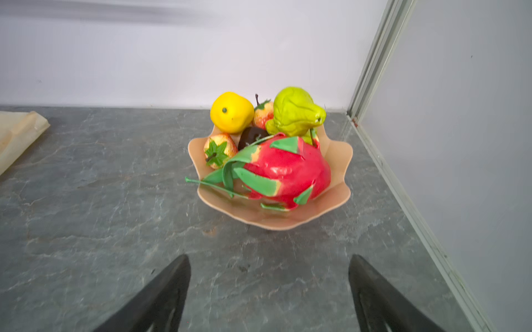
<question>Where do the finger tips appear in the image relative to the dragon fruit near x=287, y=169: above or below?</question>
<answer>Below.</answer>
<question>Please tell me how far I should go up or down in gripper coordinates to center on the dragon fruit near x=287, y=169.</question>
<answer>2.5 centimetres down.</answer>
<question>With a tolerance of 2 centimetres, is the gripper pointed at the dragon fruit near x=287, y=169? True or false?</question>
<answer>False.</answer>
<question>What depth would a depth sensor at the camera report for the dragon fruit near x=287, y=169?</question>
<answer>22.9 centimetres.</answer>
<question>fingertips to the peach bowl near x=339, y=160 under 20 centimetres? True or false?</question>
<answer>False.</answer>
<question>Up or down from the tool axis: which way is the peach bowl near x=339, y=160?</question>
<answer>Down.</answer>
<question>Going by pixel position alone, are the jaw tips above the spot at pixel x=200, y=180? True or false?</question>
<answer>False.</answer>
